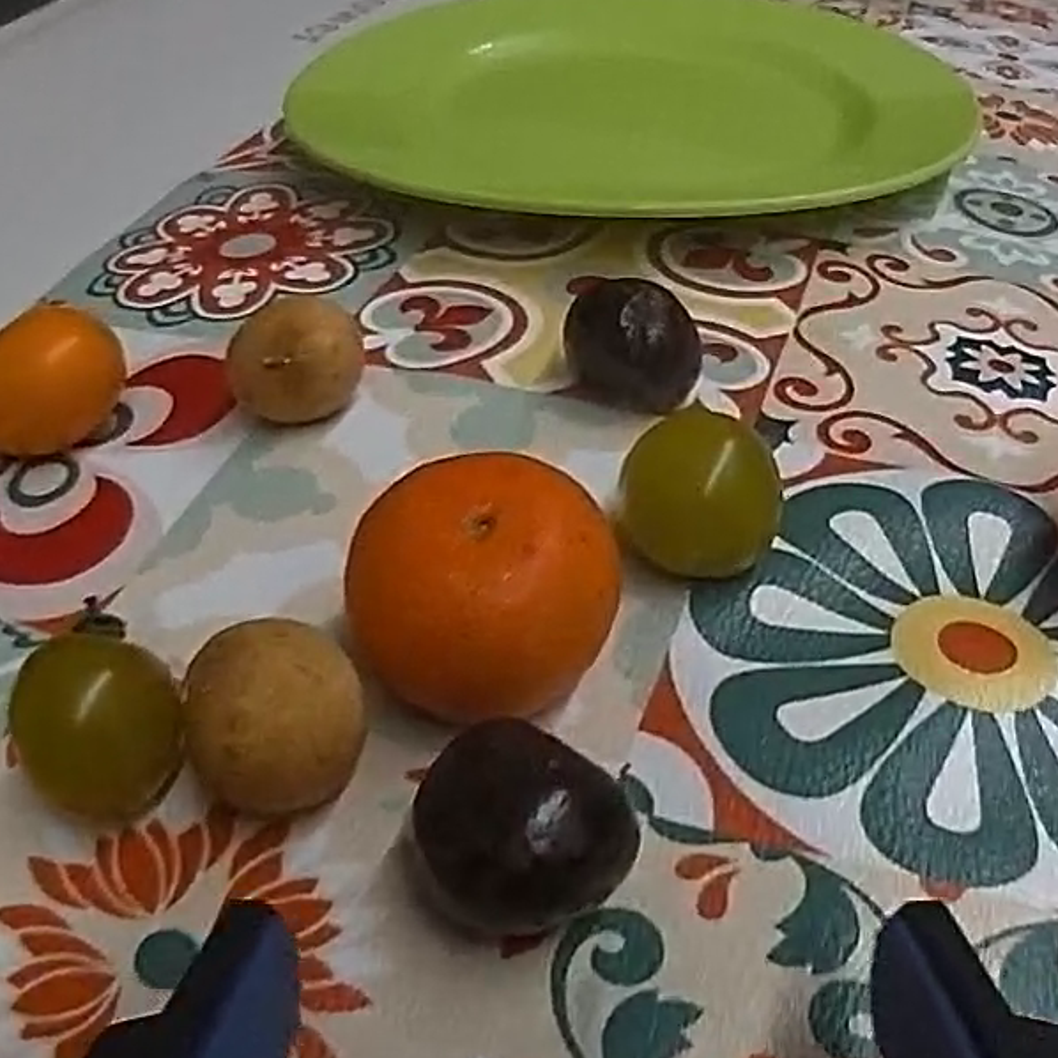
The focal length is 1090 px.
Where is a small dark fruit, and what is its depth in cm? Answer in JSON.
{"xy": [526, 828], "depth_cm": 13.3}
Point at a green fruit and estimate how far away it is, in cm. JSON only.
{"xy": [703, 501], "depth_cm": 17.5}
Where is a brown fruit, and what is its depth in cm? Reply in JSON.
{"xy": [269, 685], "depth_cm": 14.3}
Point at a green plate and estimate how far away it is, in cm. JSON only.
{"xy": [584, 101], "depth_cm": 33.6}
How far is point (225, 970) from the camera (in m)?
0.099
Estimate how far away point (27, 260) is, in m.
0.286
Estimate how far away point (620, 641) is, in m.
0.180
